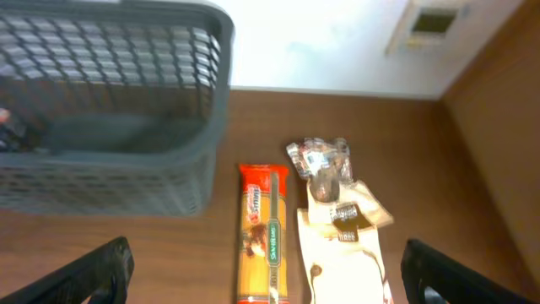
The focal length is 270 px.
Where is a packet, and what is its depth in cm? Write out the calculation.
Position in the image: (263, 260)
Endpoints: (241, 234), (284, 234)
Apparent size = 284 - 241 = 43 px
True size ≈ 7.8 cm
Distance = focal length * true size / apparent size = 270 * 7.8 / 43 = 49.0 cm
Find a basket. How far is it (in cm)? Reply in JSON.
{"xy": [115, 67], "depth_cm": 50.6}
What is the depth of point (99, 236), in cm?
49.2
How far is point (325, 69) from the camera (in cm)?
68.4
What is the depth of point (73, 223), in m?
0.50
